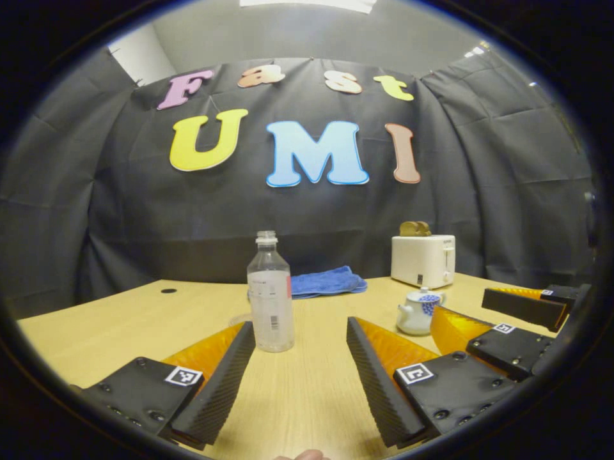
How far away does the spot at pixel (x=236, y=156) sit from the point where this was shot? 27.7 in
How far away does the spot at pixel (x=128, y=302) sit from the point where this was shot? 15.4 in
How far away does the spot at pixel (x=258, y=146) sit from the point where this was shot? 28.1 in
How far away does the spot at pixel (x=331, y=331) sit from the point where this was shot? 13.0 in
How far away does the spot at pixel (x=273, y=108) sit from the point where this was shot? 28.7 in
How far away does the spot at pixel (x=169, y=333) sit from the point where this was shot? 11.1 in
